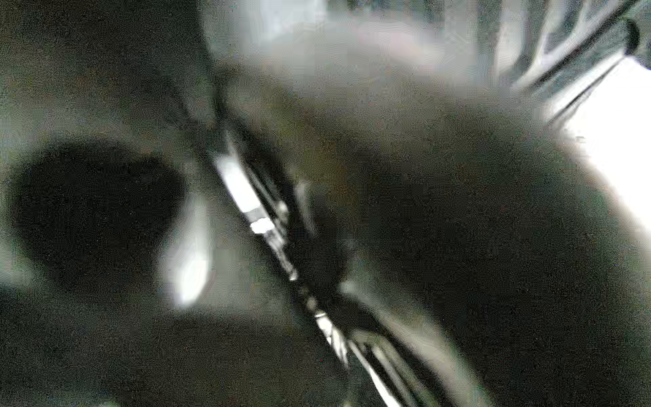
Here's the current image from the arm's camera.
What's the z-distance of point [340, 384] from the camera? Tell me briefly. Point [340, 384] sits 6.3 centimeters from the camera.
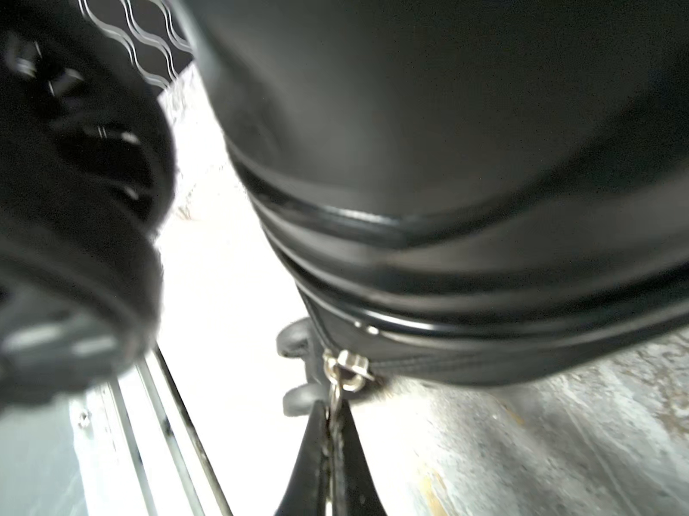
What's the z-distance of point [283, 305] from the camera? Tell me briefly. Point [283, 305] sits 22.7 centimeters from the camera.
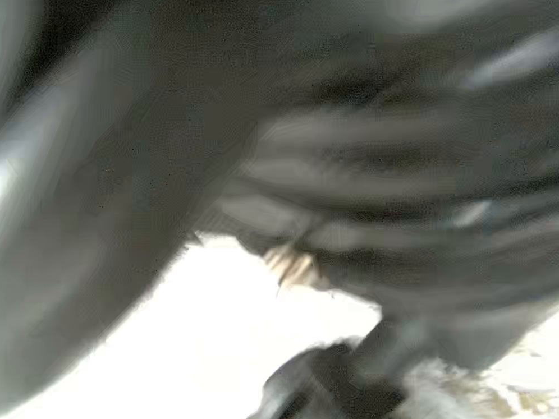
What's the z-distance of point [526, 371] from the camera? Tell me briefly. Point [526, 371] sits 17.2 centimeters from the camera.
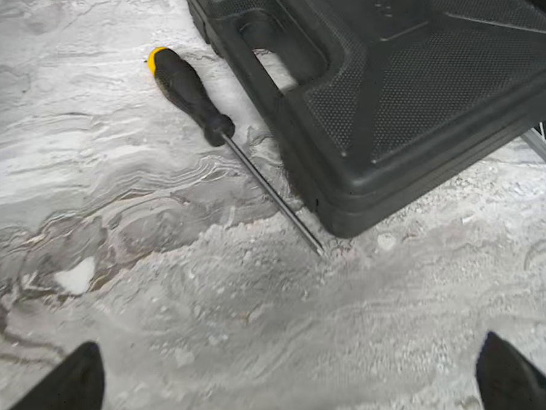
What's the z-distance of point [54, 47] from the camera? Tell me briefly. Point [54, 47] sits 32.5 centimeters from the camera.
